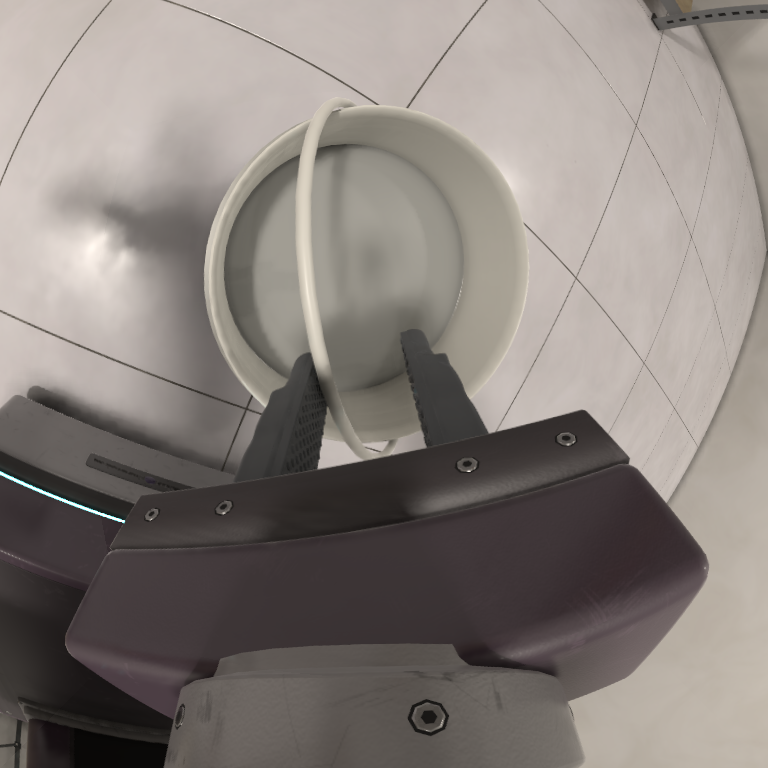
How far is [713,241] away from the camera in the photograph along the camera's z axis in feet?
2.606

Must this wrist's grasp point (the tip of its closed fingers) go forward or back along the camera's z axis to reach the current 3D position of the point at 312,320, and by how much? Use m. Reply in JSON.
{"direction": "back", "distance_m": 0.036}

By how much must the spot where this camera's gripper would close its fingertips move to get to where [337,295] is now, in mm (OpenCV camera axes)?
(-31, -68, 139)

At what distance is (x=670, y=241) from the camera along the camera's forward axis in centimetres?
67.8

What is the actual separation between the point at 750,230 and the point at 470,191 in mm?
1723

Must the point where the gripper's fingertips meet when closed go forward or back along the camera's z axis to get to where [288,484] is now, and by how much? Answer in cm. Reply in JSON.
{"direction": "back", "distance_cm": 11.1}

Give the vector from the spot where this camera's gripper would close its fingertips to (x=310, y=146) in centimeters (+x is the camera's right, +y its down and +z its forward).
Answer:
(-2.3, -9.7, -4.1)

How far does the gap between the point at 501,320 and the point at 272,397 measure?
0.240 meters

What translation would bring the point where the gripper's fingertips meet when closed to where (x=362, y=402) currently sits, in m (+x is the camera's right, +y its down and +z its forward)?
(-0.010, 0.027, 0.158)

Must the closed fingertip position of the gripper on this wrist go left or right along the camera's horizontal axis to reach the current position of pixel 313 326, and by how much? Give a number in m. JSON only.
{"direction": "left", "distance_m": 0.019}

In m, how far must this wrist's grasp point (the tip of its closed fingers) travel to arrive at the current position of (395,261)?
0.182

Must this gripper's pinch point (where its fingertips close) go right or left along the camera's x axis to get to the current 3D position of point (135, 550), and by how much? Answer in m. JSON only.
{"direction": "left", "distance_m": 0.042}

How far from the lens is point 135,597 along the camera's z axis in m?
0.049

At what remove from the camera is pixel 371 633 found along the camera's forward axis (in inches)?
1.61

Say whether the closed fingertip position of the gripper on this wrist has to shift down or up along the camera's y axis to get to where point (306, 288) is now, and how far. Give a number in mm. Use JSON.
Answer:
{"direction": "up", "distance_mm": 28}

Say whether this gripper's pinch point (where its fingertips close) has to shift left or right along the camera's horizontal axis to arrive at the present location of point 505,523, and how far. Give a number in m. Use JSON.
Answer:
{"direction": "right", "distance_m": 0.029}

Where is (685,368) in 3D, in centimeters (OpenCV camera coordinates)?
(96.9, -5.0, 93.0)

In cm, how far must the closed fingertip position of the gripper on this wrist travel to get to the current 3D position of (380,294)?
17.1

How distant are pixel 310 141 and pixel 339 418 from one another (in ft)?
0.434

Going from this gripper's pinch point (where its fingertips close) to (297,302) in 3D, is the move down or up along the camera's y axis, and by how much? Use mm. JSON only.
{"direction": "up", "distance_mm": 60}
